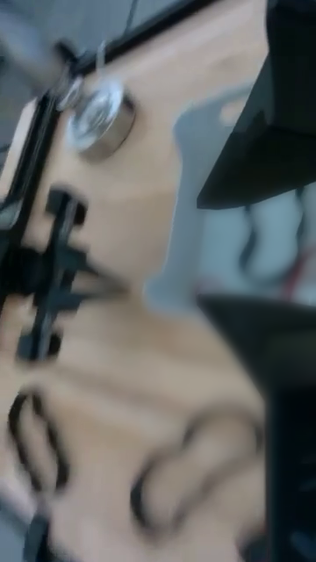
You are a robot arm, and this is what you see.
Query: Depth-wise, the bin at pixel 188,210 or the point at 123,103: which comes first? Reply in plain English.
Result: The bin at pixel 188,210, I think.
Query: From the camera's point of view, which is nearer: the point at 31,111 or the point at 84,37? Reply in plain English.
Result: The point at 31,111 is closer.
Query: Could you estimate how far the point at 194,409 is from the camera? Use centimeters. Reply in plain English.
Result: Approximately 24.8 cm.
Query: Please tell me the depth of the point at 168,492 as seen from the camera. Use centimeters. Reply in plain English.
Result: It's 23.9 cm away.
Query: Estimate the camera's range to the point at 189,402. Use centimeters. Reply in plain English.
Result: About 25.2 cm.
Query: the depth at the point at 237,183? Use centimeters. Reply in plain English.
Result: Approximately 8.1 cm.
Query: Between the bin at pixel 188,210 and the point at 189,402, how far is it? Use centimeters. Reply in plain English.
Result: Roughly 17.5 cm.
